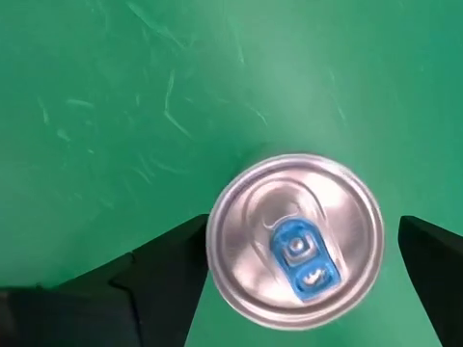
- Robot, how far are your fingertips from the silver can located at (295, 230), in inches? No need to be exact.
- 1 in
